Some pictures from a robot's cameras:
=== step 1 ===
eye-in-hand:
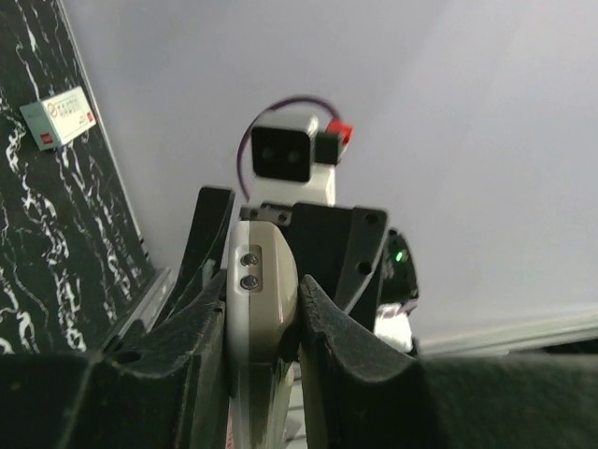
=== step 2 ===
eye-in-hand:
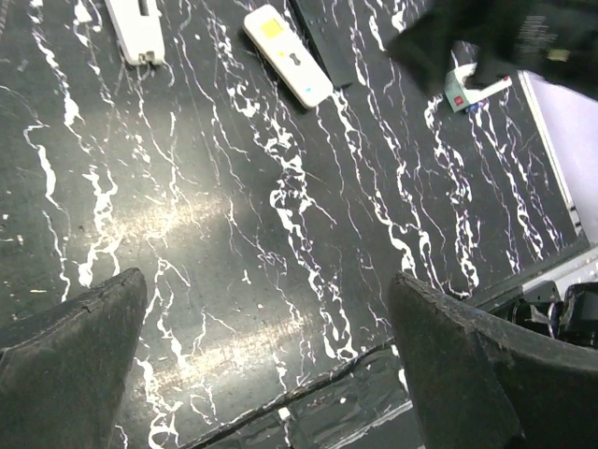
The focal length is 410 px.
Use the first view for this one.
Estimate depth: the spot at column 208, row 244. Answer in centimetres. 23.0 cm, roughly.
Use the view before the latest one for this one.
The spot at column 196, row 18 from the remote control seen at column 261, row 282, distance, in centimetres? It comes to 70.0 cm.
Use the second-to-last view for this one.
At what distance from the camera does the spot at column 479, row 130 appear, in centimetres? I'd say 74.6 cm.
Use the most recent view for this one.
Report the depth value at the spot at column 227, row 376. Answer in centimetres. Looks like 40.7 cm.
